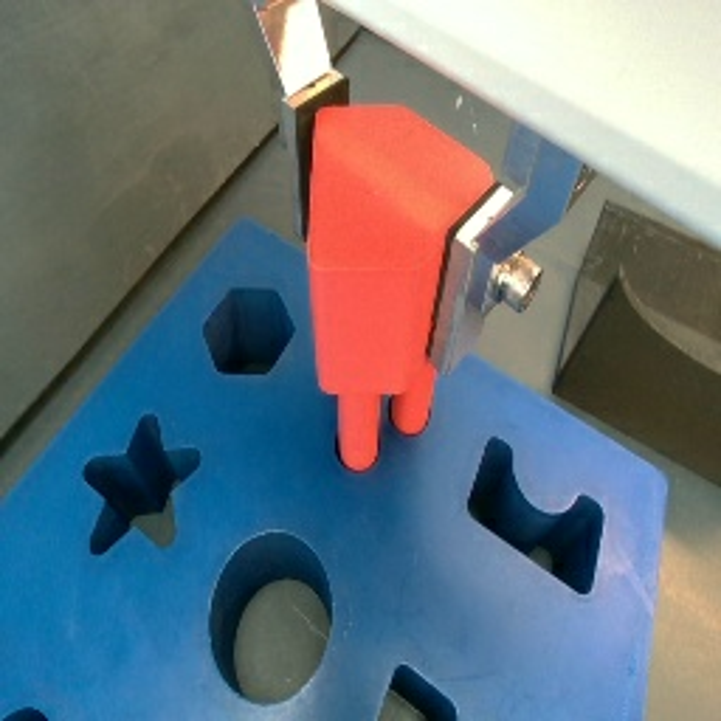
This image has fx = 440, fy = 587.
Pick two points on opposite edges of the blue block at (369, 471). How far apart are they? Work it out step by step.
True size ≈ 26.0 cm
Edges: (29, 471), (654, 471)
Size in the image = 654 - 29 = 625 px
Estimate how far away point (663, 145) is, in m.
0.060
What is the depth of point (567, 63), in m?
0.067
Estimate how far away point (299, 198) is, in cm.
15.0
